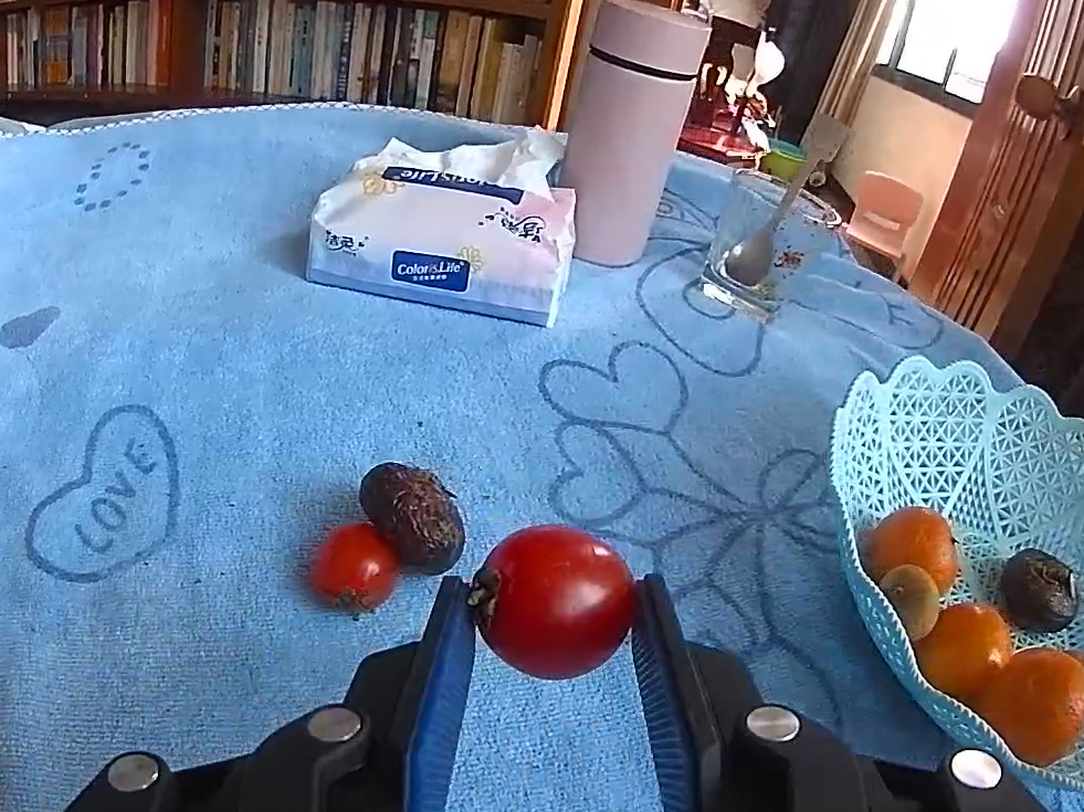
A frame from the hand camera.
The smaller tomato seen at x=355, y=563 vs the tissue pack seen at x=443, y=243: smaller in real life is the smaller tomato.
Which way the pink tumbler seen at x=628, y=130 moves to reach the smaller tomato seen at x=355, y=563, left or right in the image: left.
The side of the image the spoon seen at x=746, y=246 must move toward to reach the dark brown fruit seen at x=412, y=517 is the left.
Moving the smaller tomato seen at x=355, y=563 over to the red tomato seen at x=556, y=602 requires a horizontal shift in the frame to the right.
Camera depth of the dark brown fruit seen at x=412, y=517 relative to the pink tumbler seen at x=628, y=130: closer.
